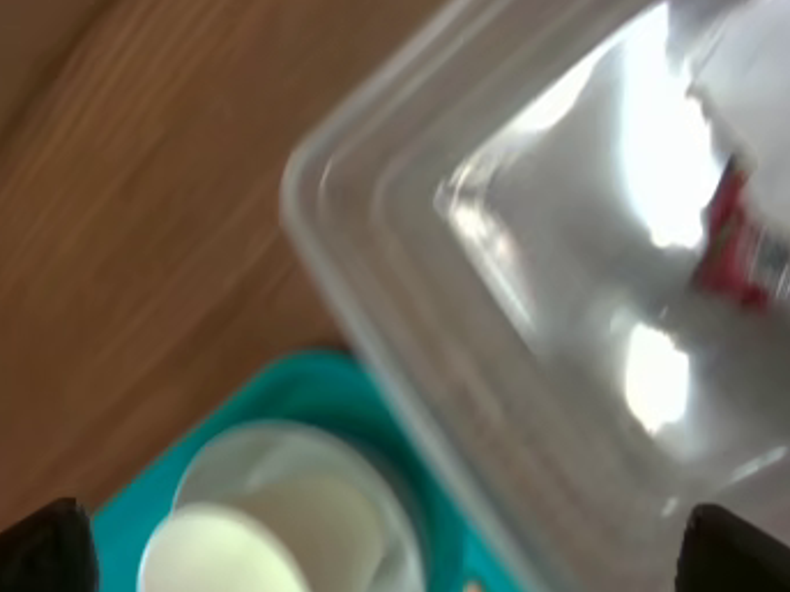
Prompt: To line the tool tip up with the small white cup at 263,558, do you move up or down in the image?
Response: down

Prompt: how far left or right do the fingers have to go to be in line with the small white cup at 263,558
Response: 4.3 cm left

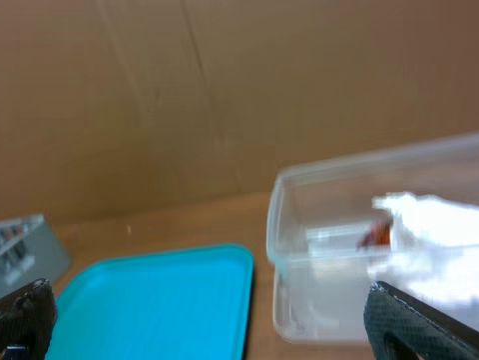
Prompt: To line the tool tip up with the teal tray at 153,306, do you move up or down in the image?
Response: down

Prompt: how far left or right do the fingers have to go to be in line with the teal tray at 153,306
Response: 7.6 cm left

